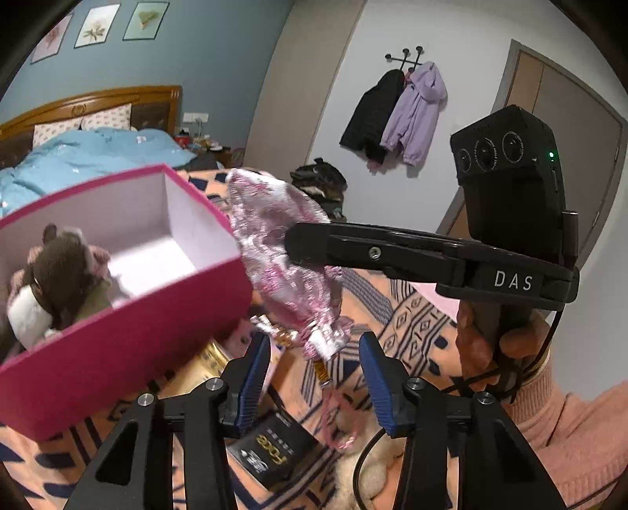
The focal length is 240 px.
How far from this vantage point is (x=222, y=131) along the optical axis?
1878 mm

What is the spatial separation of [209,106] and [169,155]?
1158 millimetres

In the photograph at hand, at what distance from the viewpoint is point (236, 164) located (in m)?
2.185

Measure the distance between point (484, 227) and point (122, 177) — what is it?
0.396 m

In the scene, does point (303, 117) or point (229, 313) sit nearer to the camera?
point (229, 313)

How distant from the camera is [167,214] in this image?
11.99 inches

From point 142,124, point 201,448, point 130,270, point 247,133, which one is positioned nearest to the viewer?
point 201,448

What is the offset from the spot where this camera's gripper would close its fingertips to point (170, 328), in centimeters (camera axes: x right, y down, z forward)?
(-11.1, 0.4, 2.7)

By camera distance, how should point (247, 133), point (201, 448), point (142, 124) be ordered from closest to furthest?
point (201, 448) → point (142, 124) → point (247, 133)

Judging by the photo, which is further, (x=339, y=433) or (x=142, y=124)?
(x=142, y=124)

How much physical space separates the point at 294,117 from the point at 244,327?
79.84 inches

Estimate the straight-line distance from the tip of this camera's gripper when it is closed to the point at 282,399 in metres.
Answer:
0.115

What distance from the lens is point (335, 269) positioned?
112 mm

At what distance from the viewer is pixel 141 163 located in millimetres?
781

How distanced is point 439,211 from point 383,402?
4.867 ft

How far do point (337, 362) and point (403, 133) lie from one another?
1.360 m

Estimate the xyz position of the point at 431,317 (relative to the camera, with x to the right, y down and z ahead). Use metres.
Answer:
(0.195, 0.069, 0.373)

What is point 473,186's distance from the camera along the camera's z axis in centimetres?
13.0

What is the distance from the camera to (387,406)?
6.9 centimetres

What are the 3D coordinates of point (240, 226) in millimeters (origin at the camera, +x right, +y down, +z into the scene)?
(-35, -24, 107)

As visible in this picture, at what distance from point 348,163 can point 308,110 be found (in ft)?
1.959

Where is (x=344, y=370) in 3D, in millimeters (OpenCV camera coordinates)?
(32, 103, 254)

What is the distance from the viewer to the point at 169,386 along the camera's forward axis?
15.0 cm

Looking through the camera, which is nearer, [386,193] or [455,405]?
[455,405]

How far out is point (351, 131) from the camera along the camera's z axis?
1.424 meters

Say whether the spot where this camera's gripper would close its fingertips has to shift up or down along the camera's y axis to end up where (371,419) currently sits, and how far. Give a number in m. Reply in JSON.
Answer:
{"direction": "down", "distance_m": 0.100}

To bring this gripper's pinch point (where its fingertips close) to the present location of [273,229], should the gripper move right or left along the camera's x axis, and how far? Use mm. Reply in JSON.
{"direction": "left", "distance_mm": 20}
